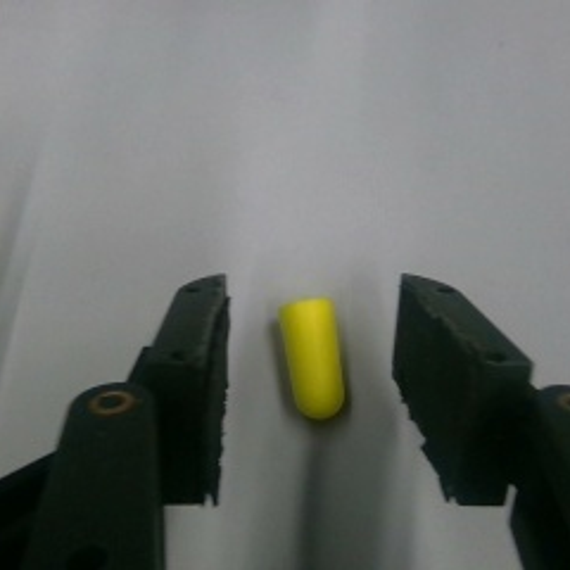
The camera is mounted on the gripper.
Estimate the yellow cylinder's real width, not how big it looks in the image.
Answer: Probably around 1.0 centimeters.
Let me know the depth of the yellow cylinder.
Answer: Approximately 10.9 centimeters.
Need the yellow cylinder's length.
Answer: My estimate is 2.5 centimeters.
